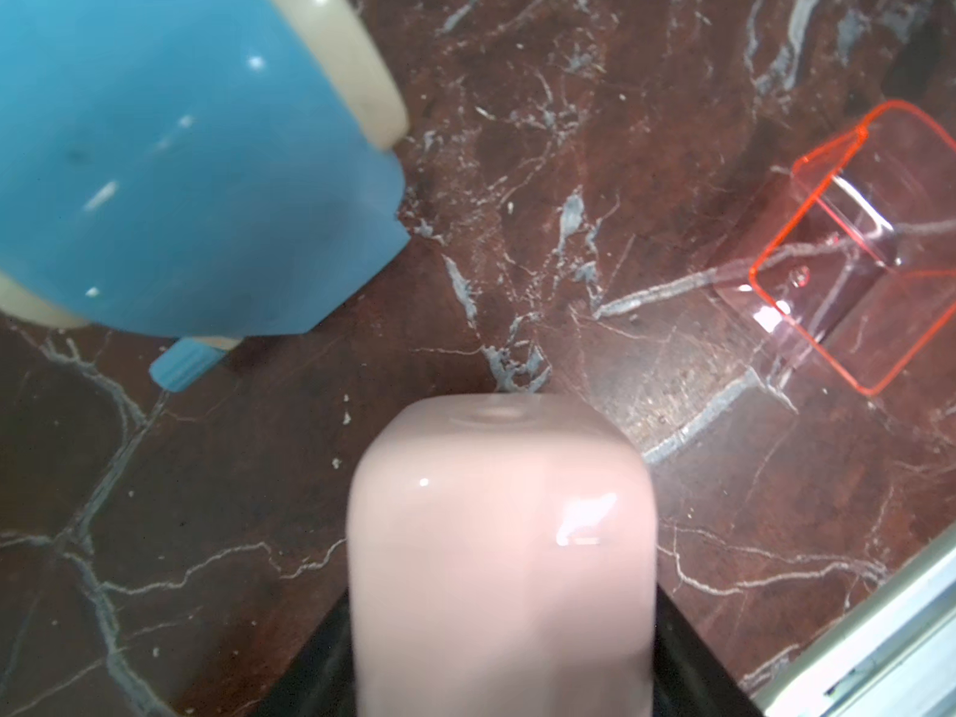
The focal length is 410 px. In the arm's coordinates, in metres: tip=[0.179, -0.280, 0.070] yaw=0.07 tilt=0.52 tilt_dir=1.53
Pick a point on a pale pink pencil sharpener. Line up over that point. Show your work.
Pale pink pencil sharpener: at (500, 555)
Spot straight below the gripper: (503, 580)
Offset right in the picture ~ -0.002 m
Offset up in the picture ~ 0.017 m
Picture right, in the arm's axes = (cos(yaw), sin(yaw)) = (cos(0.07), sin(0.07)) = (0.998, 0.070)
Picture up, in the arm's axes = (-sin(yaw), cos(yaw)) = (-0.070, 0.998)
Move = offset right * picture right + offset up * picture up = -0.002 * (0.998, 0.070) + 0.017 * (-0.070, 0.998) = (-0.003, 0.017) m
Target = tip + move = (0.179, -0.280) + (-0.003, 0.017) = (0.176, -0.263) m
Distance to move = sqrt((-0.003)**2 + 0.017**2) = 0.017 m
Lined up before the move (within 0.02 m)? 0.017 < 0.02, so yes
